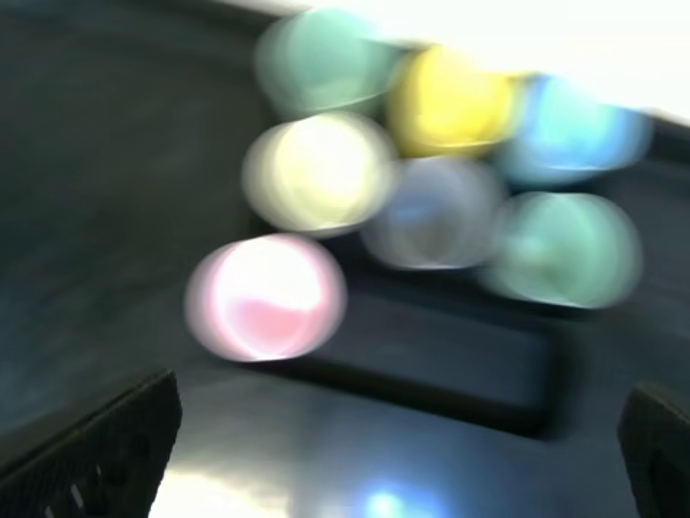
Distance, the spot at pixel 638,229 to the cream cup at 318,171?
It comes to 28.7 cm.
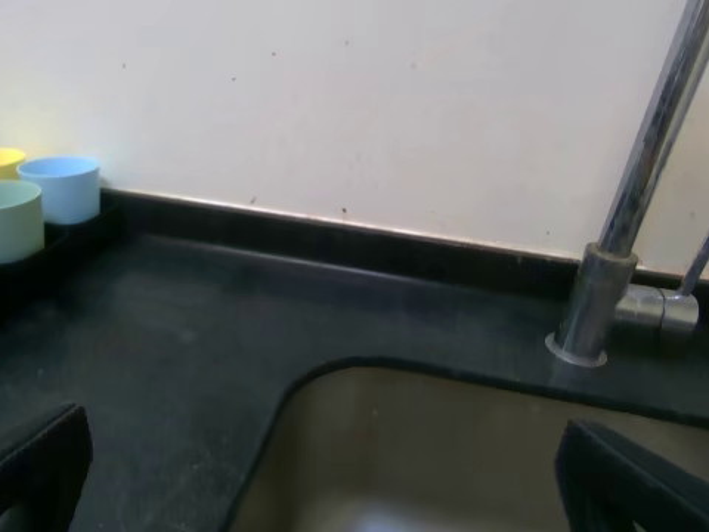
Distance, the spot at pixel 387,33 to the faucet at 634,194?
It comes to 23.6 cm.
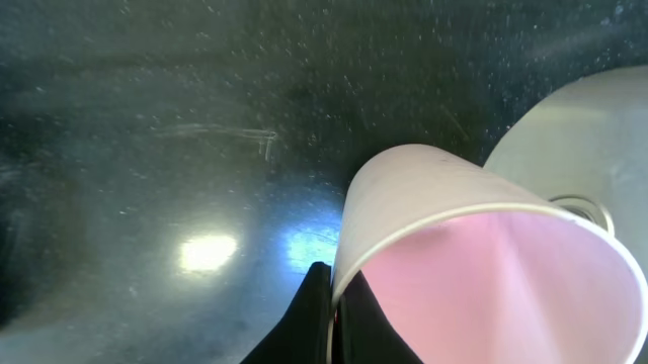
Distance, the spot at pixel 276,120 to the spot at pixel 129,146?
It comes to 6.5 cm.
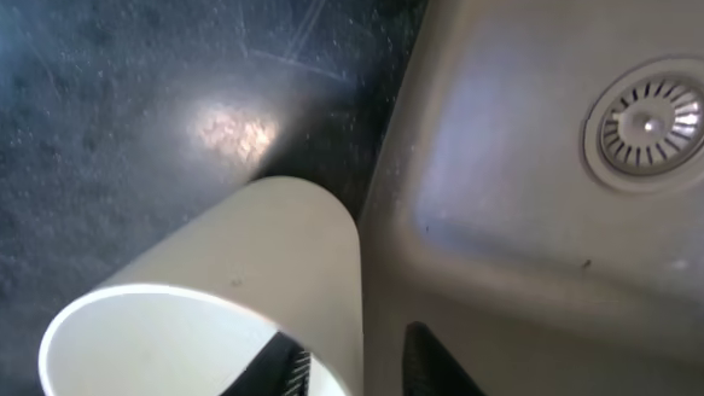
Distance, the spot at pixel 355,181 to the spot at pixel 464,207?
It comes to 4.9 cm.
